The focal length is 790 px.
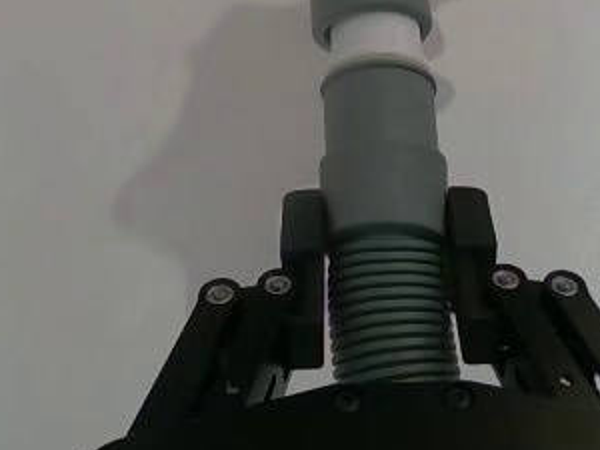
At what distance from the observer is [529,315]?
0.470 ft

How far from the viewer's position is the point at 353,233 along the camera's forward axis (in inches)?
6.63

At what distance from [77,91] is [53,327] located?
102mm

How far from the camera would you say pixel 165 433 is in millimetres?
118

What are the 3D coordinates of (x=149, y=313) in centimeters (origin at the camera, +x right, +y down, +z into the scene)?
(-5.3, 3.0, 28.9)

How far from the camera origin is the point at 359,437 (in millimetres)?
113

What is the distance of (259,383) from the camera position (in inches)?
5.60

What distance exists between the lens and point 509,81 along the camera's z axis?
31.4 cm

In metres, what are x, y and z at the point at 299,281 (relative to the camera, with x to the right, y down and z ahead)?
(0.000, 0.011, 0.158)

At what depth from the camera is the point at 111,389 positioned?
281mm

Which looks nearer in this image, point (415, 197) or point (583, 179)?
point (415, 197)

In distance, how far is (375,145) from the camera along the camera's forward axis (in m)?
0.172

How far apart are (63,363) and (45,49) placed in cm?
14.1

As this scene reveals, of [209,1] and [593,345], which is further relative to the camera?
[209,1]

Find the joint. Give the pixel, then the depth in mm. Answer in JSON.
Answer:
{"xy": [375, 37], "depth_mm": 179}

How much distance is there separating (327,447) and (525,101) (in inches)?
9.03

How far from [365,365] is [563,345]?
3.9 centimetres

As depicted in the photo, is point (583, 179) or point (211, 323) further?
point (583, 179)
